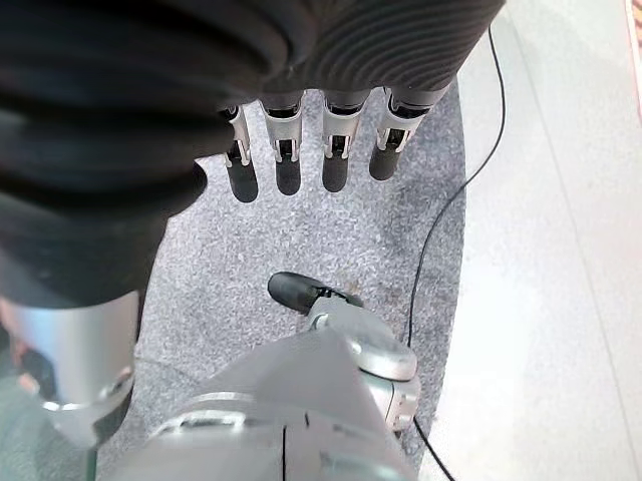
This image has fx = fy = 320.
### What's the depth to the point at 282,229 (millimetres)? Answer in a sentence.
The camera sees the point at 282,229 at a depth of 665 mm.

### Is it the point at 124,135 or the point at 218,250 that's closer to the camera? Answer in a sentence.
Between the point at 124,135 and the point at 218,250, the one more in the foreground is the point at 124,135.

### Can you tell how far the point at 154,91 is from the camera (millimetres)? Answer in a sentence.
Measured from the camera, the point at 154,91 is 52 mm away.

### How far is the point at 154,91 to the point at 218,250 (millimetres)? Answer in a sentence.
The point at 154,91 and the point at 218,250 sit about 622 mm from each other.

